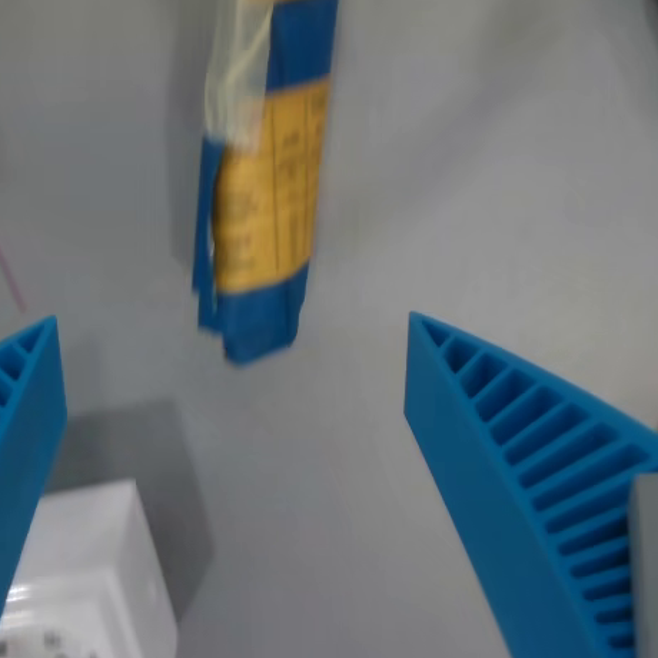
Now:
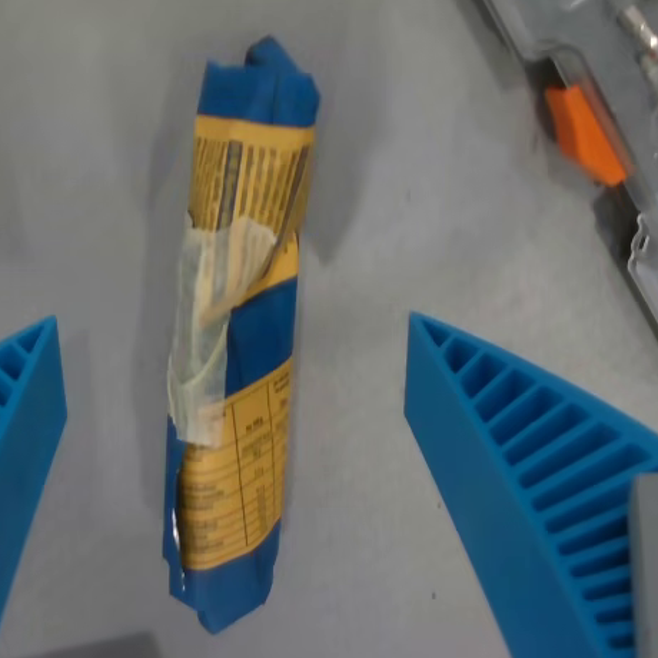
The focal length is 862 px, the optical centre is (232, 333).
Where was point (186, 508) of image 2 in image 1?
[221, 220]
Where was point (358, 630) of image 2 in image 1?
[379, 400]
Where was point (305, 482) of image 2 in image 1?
[334, 237]
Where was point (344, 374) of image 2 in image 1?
[379, 115]
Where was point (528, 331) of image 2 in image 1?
[569, 70]
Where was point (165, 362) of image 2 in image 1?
[198, 96]
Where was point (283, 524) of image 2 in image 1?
[310, 283]
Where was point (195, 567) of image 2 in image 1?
[226, 287]
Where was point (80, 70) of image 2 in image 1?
out of view
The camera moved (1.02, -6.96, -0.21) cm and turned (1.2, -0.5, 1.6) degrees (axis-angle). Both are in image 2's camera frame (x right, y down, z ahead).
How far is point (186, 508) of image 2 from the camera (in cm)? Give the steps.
In image 1: (221, 220)
Lens distortion: small
Corrected for the turn = (221, 220) rotated by (-1.2, 0.5, -1.6) degrees = (226, 239)
Disparity in y = 239 - 508 = -269 px
Pixels from centre = 239 - 333 = -94 px
Depth = (focal length · move down - pixels from centre · move ahead) / disparity = (862 · (-6.96) - (-94) · (-0.21)) / (-269) = (-5999.52 - 19.74) / (-269) = -6019.26 / (-269) = 22.4 cm
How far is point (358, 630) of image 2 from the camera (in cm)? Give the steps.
In image 1: (379, 400)
Lens distortion: small
Corrected for the turn = (379, 400) rotated by (-1.2, 0.5, -1.6) degrees = (389, 414)
Disparity in y = 414 - 630 = -216 px
Pixels from centre = 414 - 333 = 81 px
Depth = (focal length · move down - pixels from centre · move ahead) / disparity = (862 · (-6.96) - 81 · (-0.21)) / (-216) = (-5999.52 - (-17.01)) / (-216) = -5982.51 / (-216) = 27.7 cm
